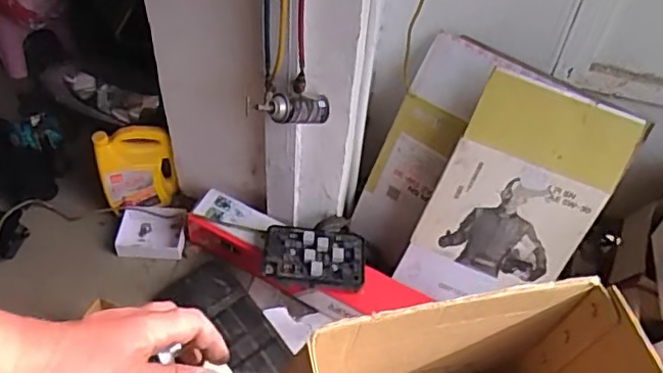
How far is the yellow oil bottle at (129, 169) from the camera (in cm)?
167.9
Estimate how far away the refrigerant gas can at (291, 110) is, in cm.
123.2
